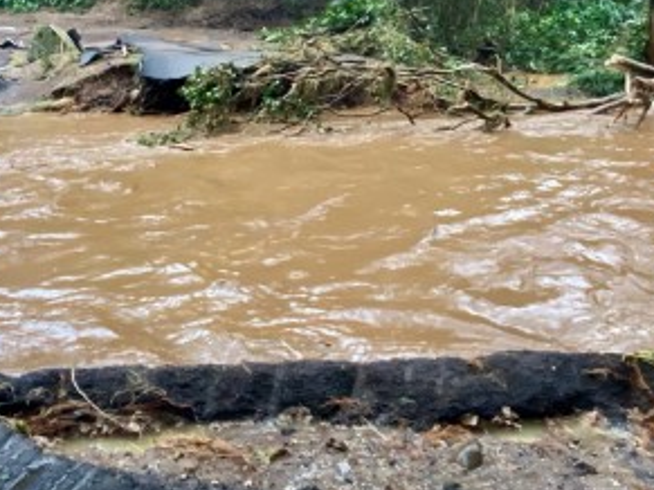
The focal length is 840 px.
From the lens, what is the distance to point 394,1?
40.1 feet

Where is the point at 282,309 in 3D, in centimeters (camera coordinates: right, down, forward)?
(-22, 30, 418)

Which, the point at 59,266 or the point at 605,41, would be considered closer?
the point at 59,266

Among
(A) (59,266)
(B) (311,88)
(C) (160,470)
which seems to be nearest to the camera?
(C) (160,470)

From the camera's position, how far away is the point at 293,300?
14.1 feet

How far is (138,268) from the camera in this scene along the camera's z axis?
15.5ft

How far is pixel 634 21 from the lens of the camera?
11.1 m

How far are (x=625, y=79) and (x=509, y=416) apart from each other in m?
8.38

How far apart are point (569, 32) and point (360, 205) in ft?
29.0

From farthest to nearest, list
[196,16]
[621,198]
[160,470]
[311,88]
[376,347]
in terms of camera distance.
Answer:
[196,16] > [311,88] > [621,198] > [376,347] > [160,470]

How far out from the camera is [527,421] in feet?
9.52

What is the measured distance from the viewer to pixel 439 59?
11.0m

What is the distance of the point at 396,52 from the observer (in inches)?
415

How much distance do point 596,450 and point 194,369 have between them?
137cm

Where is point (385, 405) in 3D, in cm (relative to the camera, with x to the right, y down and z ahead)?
(20, 53, 293)

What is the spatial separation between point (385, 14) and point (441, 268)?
783 centimetres

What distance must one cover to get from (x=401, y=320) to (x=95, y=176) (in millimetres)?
3724

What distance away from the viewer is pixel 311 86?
369 inches

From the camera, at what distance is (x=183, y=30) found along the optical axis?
18.7 meters

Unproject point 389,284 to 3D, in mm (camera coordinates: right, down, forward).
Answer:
(330, 191, 4475)

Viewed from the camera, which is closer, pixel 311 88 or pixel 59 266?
pixel 59 266

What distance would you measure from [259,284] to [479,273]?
1189 millimetres

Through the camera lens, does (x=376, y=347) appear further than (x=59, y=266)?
No
